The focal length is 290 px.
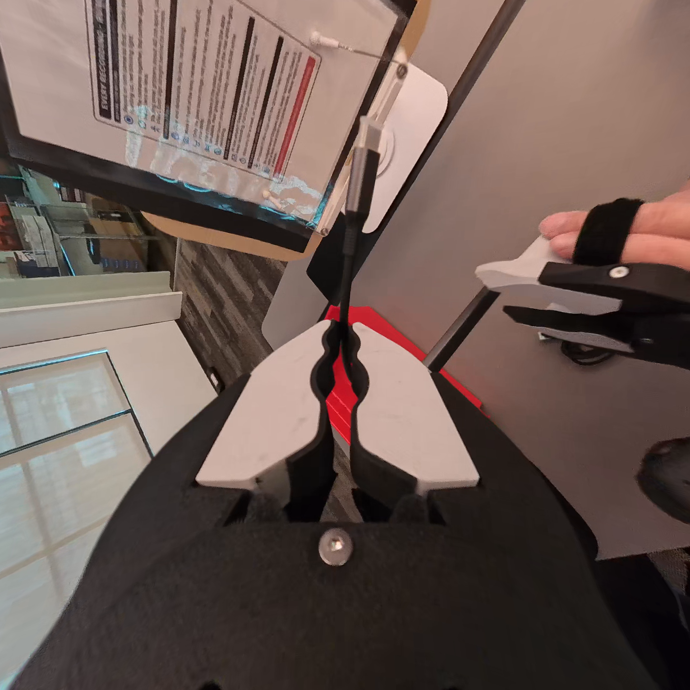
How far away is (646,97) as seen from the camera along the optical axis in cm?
28.4

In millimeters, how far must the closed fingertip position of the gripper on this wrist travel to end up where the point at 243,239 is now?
330

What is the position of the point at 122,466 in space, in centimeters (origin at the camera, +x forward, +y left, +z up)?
(236.0, 181.2, -99.2)

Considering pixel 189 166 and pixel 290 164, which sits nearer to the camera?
pixel 189 166

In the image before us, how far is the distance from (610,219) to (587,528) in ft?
1.454

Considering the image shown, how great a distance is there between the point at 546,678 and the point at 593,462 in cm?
47.3

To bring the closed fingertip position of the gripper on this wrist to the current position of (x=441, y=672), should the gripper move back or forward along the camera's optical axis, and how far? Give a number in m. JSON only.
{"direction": "back", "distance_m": 0.106}

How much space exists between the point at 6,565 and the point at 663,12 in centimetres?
330.0

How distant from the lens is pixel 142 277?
3.120 metres

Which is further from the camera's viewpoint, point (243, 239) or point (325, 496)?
point (325, 496)

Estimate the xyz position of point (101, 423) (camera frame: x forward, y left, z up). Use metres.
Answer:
(2.482, 2.088, -0.673)

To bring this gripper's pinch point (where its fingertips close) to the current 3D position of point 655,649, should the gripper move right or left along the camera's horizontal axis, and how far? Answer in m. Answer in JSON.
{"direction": "right", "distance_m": 0.496}

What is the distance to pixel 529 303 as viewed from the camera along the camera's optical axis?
38.7 centimetres

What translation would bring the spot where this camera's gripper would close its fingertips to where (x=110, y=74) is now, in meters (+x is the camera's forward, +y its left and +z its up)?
(0.099, 0.196, 0.218)

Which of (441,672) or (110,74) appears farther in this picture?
(110,74)

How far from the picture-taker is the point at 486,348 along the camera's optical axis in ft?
1.446

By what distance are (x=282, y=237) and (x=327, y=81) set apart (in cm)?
18.3

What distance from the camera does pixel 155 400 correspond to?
2.742 metres

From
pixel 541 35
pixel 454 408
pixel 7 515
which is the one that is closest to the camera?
pixel 454 408

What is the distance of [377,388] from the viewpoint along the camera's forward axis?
3.50 inches

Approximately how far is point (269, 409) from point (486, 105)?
0.479 meters

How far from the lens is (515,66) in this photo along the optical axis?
342 mm

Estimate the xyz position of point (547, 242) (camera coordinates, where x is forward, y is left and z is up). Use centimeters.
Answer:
(19.0, -13.3, 6.7)

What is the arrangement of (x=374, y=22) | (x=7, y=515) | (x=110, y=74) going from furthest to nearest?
(x=7, y=515) > (x=374, y=22) > (x=110, y=74)

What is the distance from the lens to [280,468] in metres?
0.066

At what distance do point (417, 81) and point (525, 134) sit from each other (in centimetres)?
17.9

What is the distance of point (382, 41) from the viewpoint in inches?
11.17
